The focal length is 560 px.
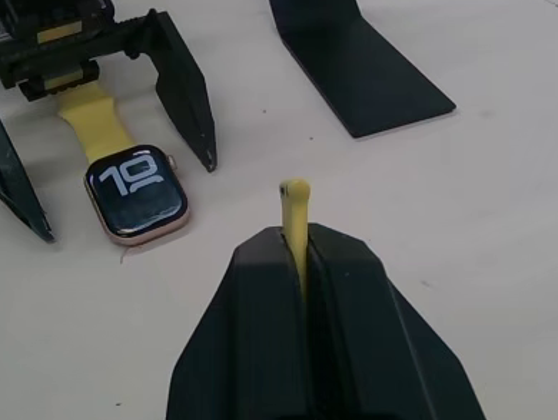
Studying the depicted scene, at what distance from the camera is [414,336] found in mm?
72

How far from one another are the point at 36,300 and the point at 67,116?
0.313 ft

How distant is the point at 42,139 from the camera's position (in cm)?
24.9

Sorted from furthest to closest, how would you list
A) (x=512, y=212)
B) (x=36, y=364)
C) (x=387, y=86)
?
(x=387, y=86), (x=512, y=212), (x=36, y=364)

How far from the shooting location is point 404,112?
0.263 meters

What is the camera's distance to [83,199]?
226 millimetres

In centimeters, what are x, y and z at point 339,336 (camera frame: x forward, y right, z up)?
(6.8, 0.7, -1.5)

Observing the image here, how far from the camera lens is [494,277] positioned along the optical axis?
0.204 m

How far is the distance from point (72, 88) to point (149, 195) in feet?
0.288

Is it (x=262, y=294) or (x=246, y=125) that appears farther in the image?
(x=246, y=125)

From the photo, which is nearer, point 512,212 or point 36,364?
point 36,364

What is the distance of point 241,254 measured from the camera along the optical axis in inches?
3.14

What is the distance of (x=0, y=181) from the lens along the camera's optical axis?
20.1 cm

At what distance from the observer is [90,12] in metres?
0.215

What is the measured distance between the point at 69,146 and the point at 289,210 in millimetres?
188

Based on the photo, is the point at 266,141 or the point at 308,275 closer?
the point at 308,275

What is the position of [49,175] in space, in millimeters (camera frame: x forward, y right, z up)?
(234, -98, 14)

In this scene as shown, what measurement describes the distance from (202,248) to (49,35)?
0.104 meters

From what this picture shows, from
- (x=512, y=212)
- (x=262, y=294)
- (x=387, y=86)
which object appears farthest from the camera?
(x=387, y=86)

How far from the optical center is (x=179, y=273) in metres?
0.203

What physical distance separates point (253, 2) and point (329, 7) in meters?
0.053

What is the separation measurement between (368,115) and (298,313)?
0.666ft

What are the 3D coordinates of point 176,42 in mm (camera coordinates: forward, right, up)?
(238, -44, 72)
